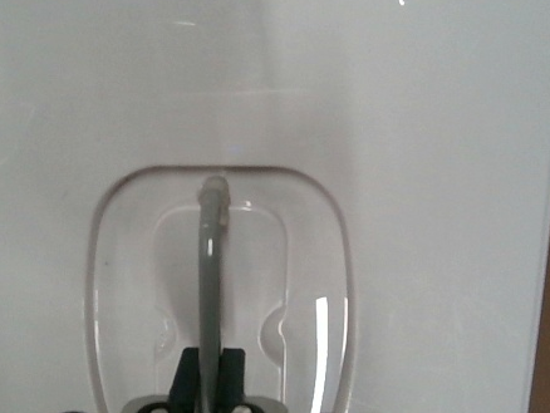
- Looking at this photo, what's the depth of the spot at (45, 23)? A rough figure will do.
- 15 cm
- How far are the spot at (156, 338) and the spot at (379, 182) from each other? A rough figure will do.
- 10 cm
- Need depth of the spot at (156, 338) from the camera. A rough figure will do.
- 17 cm
